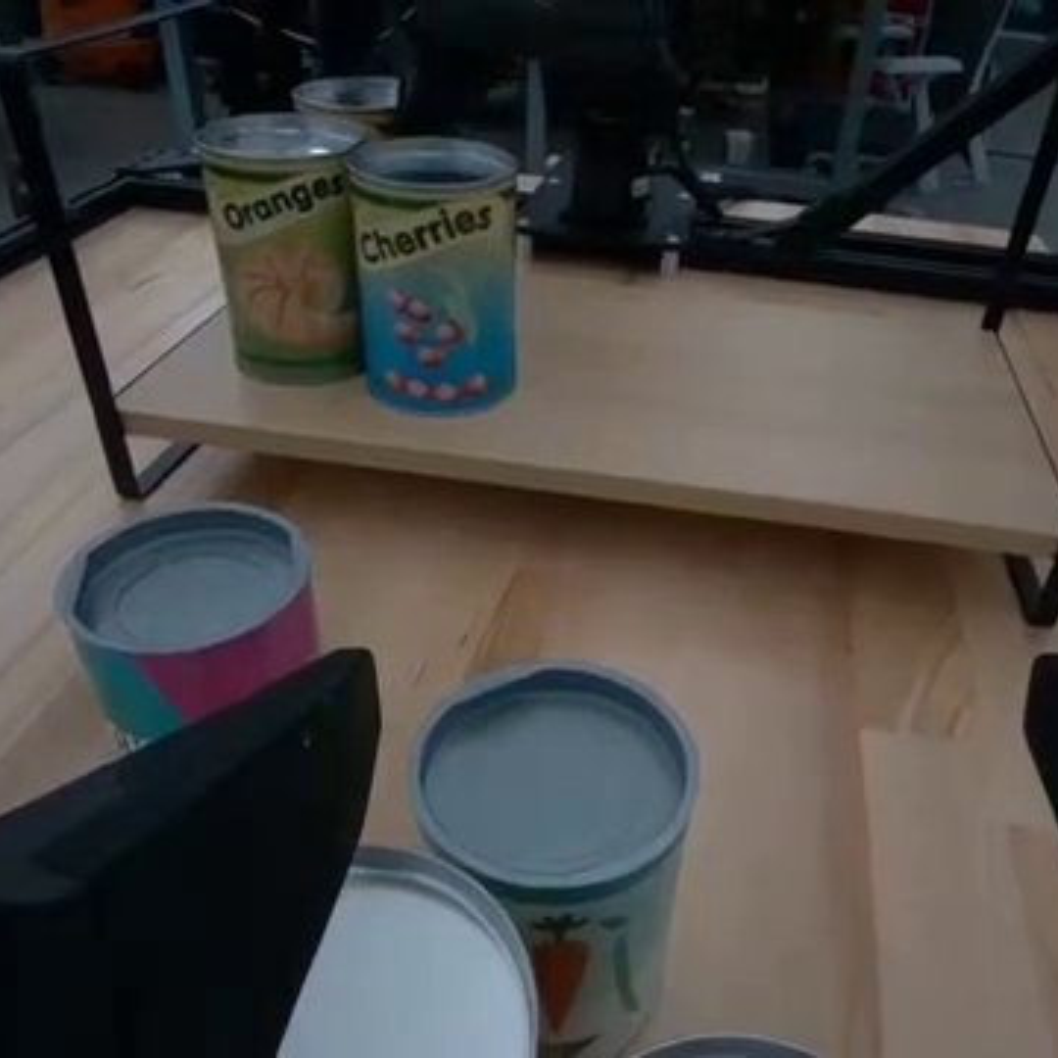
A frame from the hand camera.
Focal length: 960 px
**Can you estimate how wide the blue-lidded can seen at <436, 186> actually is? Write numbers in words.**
Six centimetres.

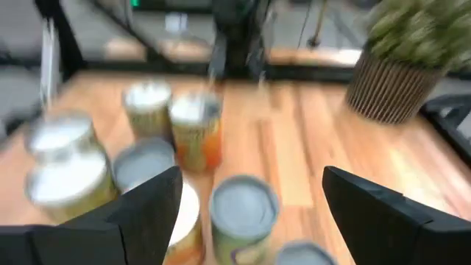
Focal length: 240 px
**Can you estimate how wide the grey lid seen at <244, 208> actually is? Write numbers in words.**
Six centimetres.

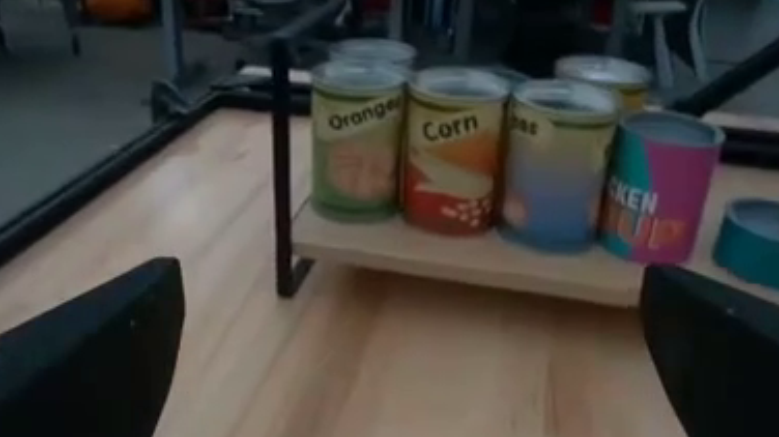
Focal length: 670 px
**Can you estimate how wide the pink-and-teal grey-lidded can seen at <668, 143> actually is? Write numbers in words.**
Six centimetres.

